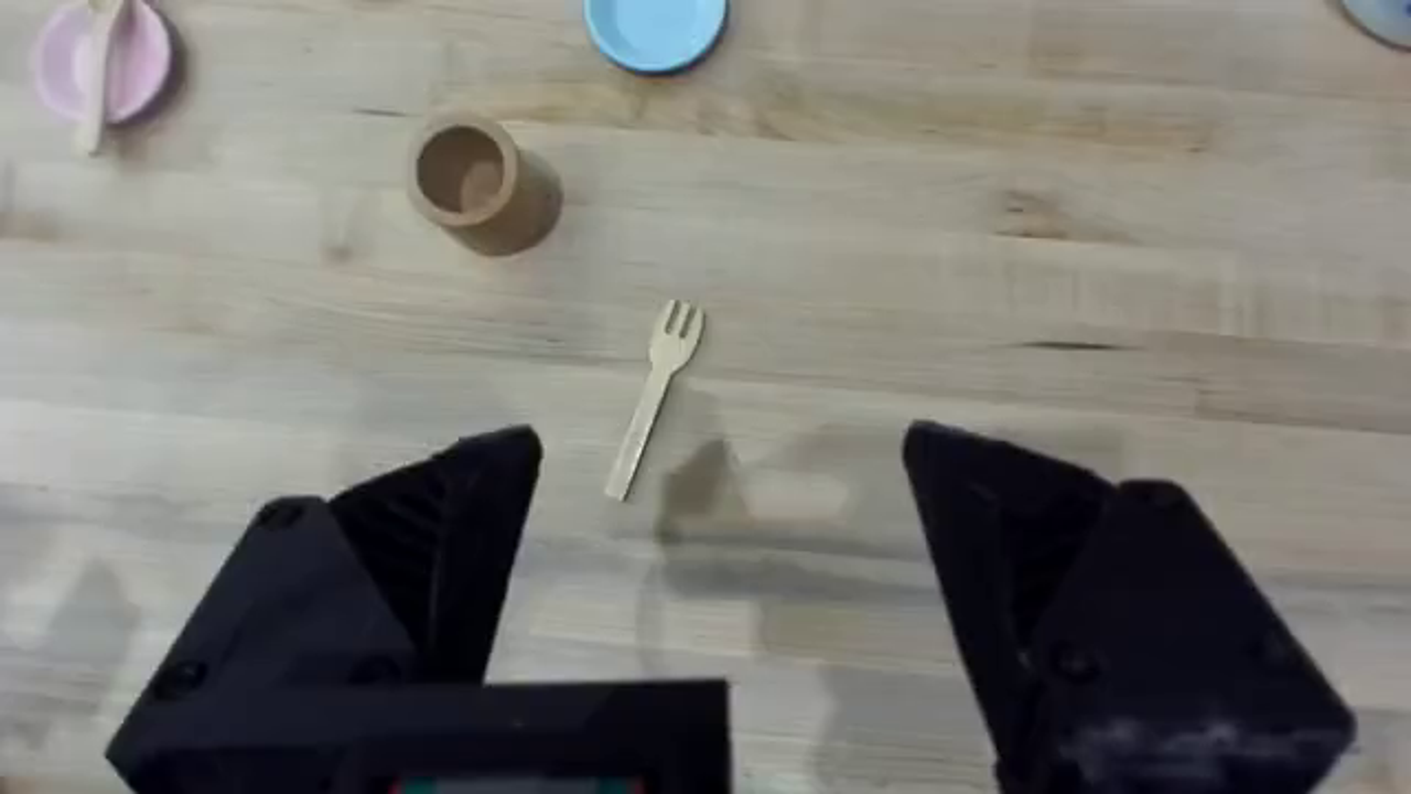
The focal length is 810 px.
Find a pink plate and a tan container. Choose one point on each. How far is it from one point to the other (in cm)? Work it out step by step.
Pink plate: at (139, 67), depth ≈ 46.1 cm
Tan container: at (464, 173), depth ≈ 42.8 cm
Gap across the image ≈ 20.9 cm
Depth gap = 46.1 − 42.8 = 3.3 cm
Straight-line distance = √(gap across the image² + depth gap²) = √(20.9² + 3.3²) = 21.2 cm
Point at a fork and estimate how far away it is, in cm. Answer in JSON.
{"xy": [677, 329], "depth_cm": 43.7}
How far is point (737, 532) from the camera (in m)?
0.428
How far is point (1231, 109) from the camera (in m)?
0.442
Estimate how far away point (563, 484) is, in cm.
43.4
